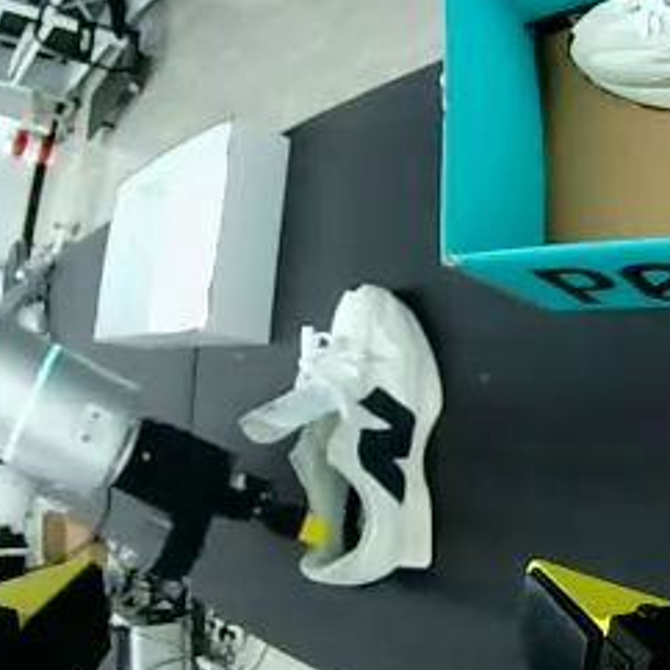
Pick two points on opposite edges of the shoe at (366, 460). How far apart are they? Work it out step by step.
Actual size ≈ 25.0 cm
Edges: (311, 330), (412, 567)
Size in the image = √((412 - 311)² + (567 - 330)²) = 258 px
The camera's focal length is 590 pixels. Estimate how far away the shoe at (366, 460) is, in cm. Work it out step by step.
Distance from the camera = focal length · actual size / size in the image = 590 · 25.0 / 258 = 57.2 cm
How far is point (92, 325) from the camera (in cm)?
127.2
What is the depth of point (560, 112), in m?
0.466
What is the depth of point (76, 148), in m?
4.148
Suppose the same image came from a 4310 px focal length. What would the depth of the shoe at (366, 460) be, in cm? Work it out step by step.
Distance from the camera = focal length · actual size / size in the image = 4310 · 25.0 / 258 = 417.6 cm
